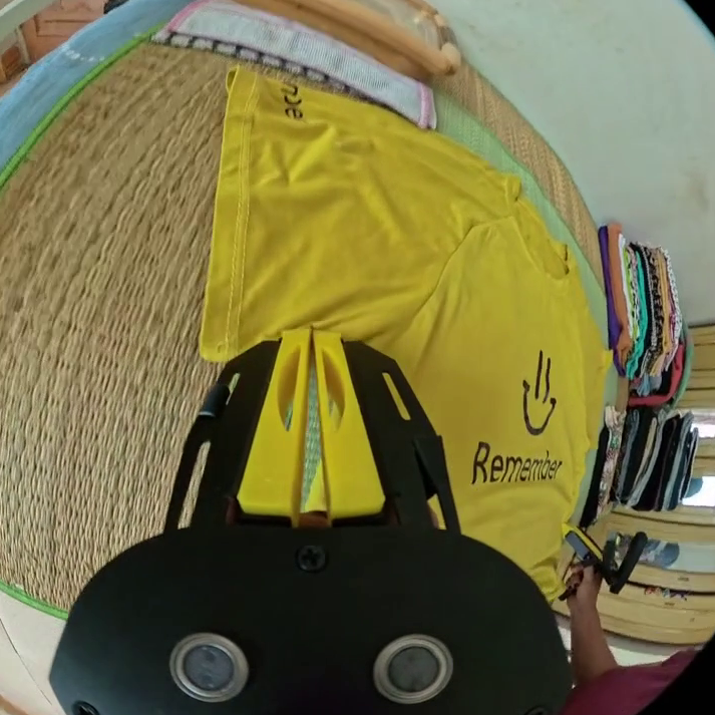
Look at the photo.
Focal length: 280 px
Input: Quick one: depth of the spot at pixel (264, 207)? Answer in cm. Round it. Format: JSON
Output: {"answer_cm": 21}
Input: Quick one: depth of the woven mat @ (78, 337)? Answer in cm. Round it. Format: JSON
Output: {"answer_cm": 14}
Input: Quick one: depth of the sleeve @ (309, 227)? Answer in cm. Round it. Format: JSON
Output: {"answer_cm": 23}
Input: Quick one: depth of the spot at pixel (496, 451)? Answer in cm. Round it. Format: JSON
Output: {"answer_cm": 38}
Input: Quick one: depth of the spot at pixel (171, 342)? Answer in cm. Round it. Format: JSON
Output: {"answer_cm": 18}
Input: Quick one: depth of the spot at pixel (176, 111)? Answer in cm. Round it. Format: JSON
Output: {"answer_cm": 17}
